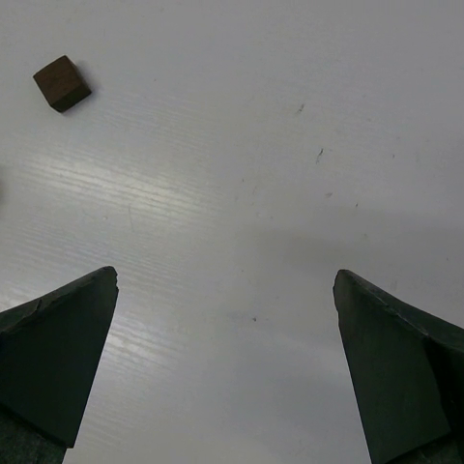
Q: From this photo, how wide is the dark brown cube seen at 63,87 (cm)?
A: About 3.0 cm
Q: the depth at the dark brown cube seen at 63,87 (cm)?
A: About 27.1 cm
